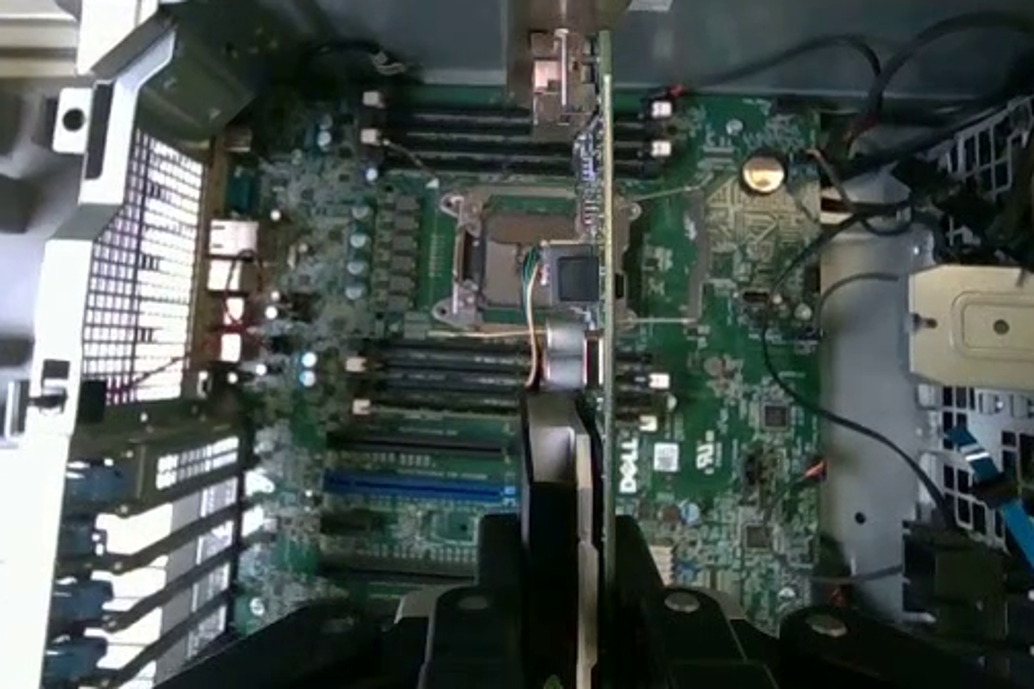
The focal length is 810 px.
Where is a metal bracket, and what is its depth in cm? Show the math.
Location: (989, 327)
Edge pixels: (1017, 388), (1022, 272)
Apparent size = √((1022 − 1017)² + (388 − 272)²) = 116 px
Physical size ≈ 4.6 cm
Distance from the camera = focal length × physical size / apparent size = 810 × 4.6 / 116 = 32.1 cm
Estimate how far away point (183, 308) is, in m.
0.376
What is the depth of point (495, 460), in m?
0.400
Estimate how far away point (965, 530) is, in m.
0.371
